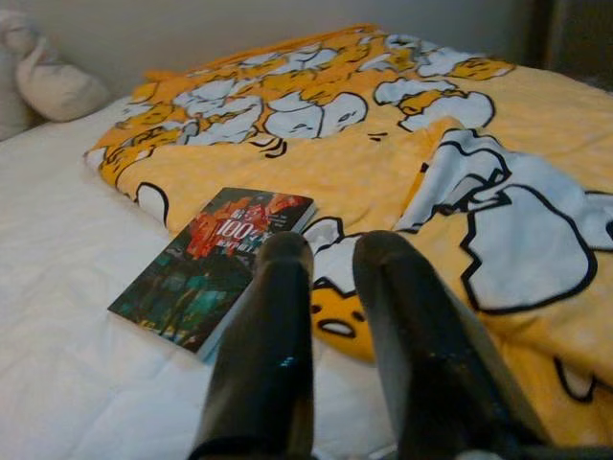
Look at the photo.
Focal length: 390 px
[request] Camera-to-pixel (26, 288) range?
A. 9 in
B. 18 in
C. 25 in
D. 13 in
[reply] B.
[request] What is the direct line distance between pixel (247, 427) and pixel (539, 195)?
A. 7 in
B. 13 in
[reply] B.
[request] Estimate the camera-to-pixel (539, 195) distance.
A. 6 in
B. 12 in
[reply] B.
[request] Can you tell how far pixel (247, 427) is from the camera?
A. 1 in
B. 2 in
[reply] B.
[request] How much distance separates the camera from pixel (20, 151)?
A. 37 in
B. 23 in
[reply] A.
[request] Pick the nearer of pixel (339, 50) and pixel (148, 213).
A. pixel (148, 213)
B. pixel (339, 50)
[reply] A.
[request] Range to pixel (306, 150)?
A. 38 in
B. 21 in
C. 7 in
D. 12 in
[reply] B.
